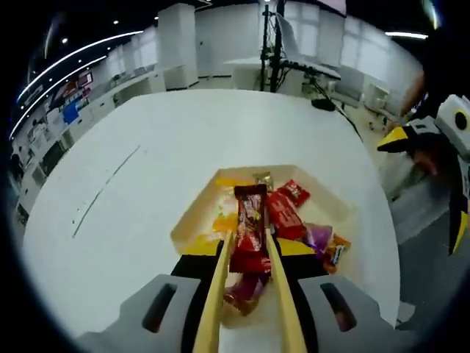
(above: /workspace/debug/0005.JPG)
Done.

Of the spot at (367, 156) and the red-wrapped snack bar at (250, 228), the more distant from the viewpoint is the spot at (367, 156).
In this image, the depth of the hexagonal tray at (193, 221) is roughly 17.4 centimetres.
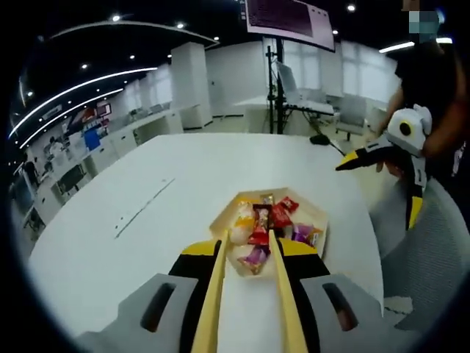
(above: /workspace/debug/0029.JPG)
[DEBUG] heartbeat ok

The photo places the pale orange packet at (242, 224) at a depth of 28.2 centimetres.
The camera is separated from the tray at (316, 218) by 28.0 centimetres.
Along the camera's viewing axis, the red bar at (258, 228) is 25.1 centimetres out.
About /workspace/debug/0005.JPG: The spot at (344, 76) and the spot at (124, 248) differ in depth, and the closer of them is the spot at (124, 248).
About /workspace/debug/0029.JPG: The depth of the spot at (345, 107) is 216.6 centimetres.
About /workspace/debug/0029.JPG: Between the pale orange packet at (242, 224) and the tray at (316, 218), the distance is 14.7 centimetres.
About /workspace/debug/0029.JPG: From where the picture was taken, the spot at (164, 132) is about 267.2 centimetres away.
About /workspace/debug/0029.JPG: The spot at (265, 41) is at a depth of 316.3 centimetres.
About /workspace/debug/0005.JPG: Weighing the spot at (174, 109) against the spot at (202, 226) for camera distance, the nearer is the spot at (202, 226).
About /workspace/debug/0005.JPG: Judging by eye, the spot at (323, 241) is 15.2 centimetres from the camera.
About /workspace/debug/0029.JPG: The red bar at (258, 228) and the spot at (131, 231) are 31.1 centimetres apart.
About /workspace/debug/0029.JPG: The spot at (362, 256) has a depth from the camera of 19.7 centimetres.
